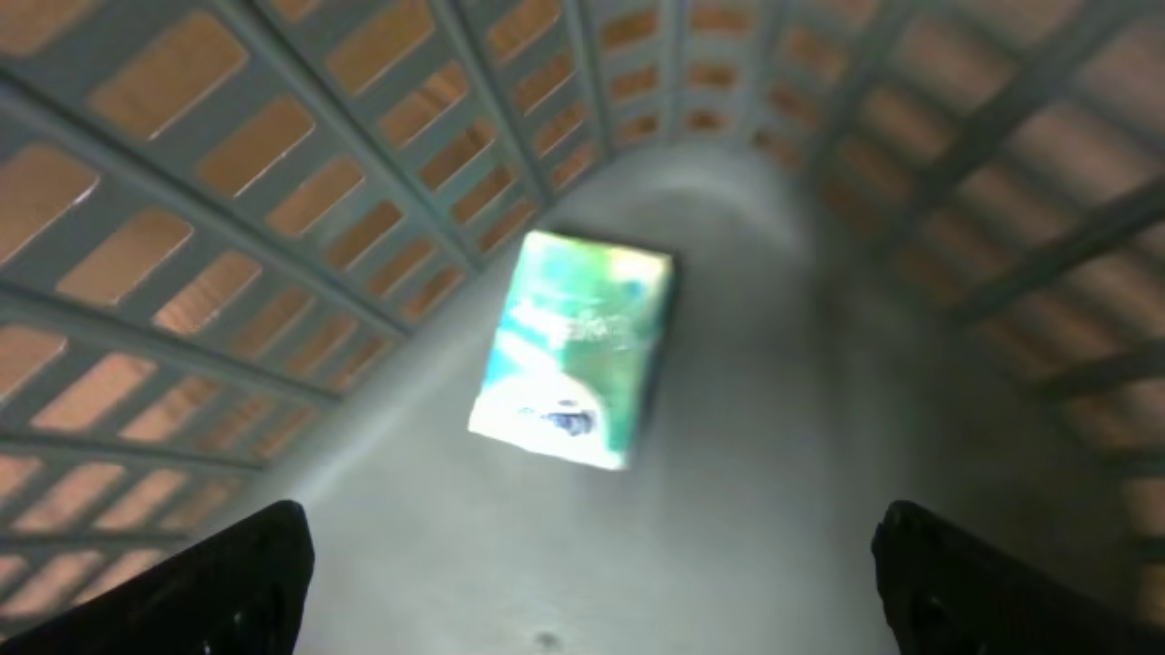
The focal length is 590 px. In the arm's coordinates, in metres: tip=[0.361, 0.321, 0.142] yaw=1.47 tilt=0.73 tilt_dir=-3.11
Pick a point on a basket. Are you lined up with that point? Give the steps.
Basket: pixel (800, 437)
Going straight down, the gripper lands at: (621, 512)
Offset right in the picture: about 0.063 m
Offset up in the picture: about 0.025 m
Picture right, in the arm's axes = (cos(yaw), sin(yaw)) = (cos(1.47), sin(1.47)) = (0.101, 0.995)
Picture up, in the arm's axes = (-sin(yaw), cos(yaw)) = (-0.995, 0.101)
Move = offset right * picture right + offset up * picture up = 0.063 * (0.101, 0.995) + 0.025 * (-0.995, 0.101) = (-0.019, 0.065) m
Goal = tip + move = (0.361, 0.321) + (-0.019, 0.065) = (0.342, 0.386) m
Length of the move = sqrt((-0.019)^2 + 0.065^2) = 0.068 m
Lined up (within 0.02 m)? 0.068 >= 0.02, so no
